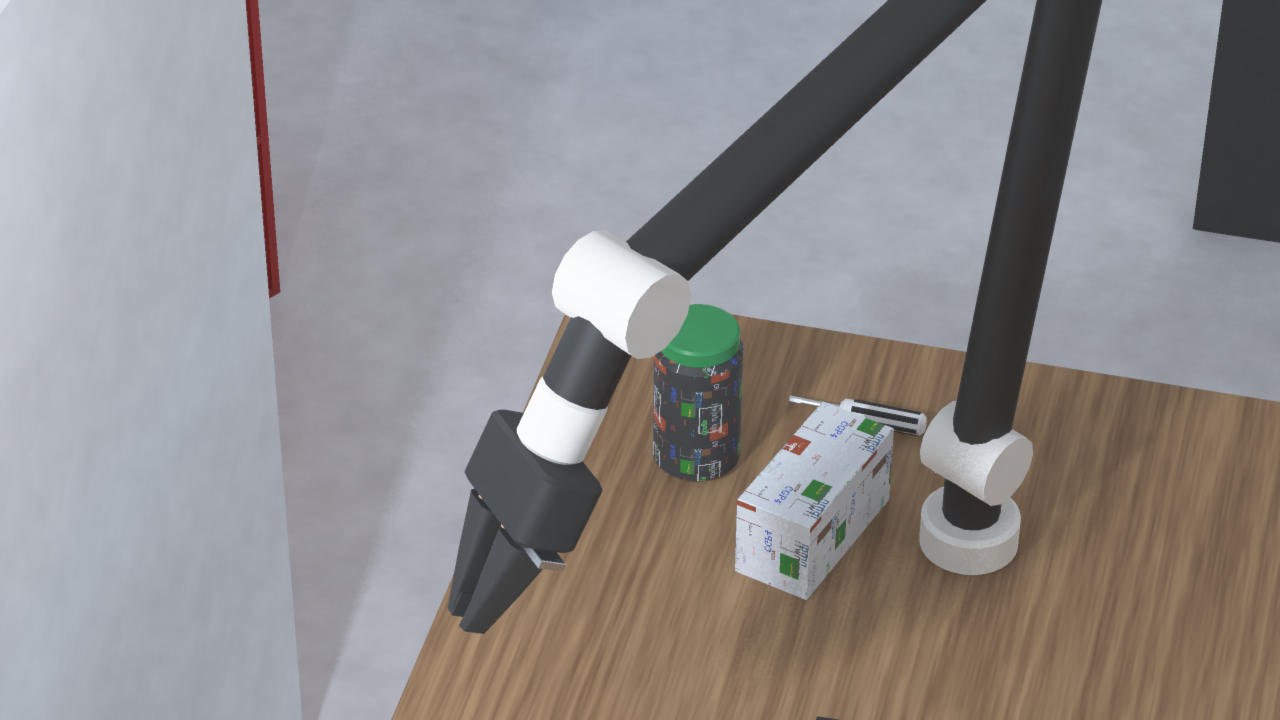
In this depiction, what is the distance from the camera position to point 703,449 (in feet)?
8.921

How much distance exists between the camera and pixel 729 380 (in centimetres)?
268.7

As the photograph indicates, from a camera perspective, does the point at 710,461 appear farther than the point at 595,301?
Yes

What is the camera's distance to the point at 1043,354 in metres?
3.888

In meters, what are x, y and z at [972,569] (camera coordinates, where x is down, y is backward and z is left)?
(0.159, -2.657, -0.253)

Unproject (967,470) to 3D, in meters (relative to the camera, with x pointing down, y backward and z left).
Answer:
(0.082, -2.605, -0.244)

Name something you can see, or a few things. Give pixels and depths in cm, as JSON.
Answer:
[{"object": "jar", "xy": [699, 397], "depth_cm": 268.5}]

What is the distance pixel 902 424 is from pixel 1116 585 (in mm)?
231

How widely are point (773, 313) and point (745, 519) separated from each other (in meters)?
1.327

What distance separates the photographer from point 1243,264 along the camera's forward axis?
158.12 inches

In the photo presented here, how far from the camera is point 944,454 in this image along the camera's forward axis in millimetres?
2617

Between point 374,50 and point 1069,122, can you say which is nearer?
point 1069,122

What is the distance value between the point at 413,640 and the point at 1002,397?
3.612 feet

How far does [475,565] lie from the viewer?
7.269ft

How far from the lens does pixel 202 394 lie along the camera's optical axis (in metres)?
2.902

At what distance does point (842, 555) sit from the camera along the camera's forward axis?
268.0 centimetres

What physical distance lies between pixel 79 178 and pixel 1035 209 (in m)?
0.691

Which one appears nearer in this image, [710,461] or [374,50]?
[710,461]
